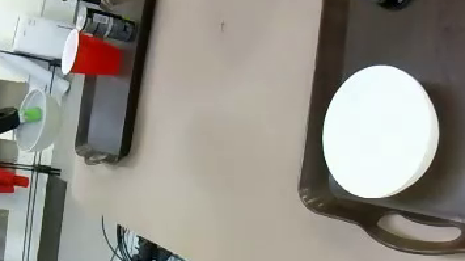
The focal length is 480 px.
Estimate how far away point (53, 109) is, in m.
0.841
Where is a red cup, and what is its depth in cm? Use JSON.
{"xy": [89, 55], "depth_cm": 95.7}
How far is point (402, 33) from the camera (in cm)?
42.0
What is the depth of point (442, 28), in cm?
38.1
